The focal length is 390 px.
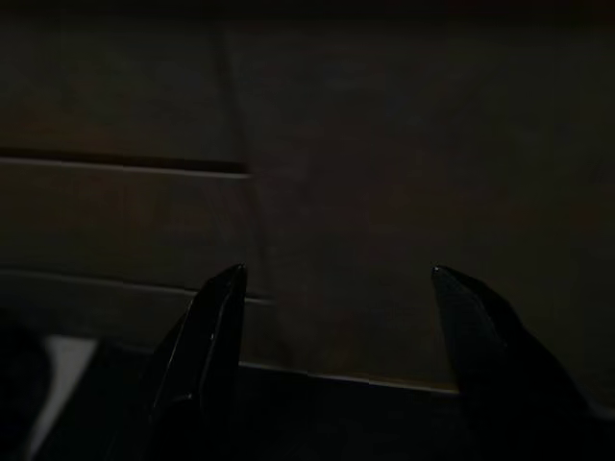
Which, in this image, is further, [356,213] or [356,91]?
[356,213]

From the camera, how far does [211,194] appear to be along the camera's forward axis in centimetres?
39.8

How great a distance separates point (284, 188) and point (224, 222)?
0.10 meters

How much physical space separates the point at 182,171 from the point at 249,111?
12.1 cm

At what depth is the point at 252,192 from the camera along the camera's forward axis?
0.38 metres

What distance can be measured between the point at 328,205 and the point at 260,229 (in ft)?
0.31

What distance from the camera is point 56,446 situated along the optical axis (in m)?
0.73

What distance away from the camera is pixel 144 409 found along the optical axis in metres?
0.06

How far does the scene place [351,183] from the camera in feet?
1.06

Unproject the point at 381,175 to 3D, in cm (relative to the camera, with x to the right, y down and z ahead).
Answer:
(5.9, -3.8, 30.6)

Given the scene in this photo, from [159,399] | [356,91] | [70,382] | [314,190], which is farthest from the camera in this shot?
[70,382]

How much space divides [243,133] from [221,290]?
0.25m

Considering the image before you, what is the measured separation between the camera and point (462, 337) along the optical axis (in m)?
0.09

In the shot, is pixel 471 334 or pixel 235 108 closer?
pixel 471 334

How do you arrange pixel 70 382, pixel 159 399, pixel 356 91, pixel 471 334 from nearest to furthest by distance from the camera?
1. pixel 159 399
2. pixel 471 334
3. pixel 356 91
4. pixel 70 382

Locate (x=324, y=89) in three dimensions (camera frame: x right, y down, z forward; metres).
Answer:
(0.013, -0.091, 0.267)

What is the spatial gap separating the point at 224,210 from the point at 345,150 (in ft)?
0.55

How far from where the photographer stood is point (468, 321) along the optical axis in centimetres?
9.0

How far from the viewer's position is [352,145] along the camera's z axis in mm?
295

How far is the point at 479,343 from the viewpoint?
0.08 meters

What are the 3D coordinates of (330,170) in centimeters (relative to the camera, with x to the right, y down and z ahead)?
(2.0, -4.3, 32.1)

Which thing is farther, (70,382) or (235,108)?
(70,382)

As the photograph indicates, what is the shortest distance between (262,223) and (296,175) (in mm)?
86
